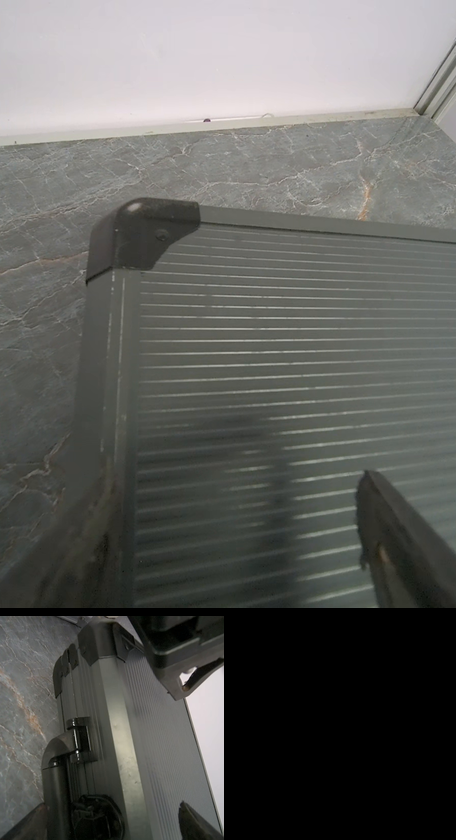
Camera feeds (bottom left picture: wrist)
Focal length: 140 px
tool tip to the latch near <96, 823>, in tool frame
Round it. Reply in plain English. My fingers reach the latch near <96, 823> once I move 0.01 m left, 0.01 m down and 0.00 m forward.
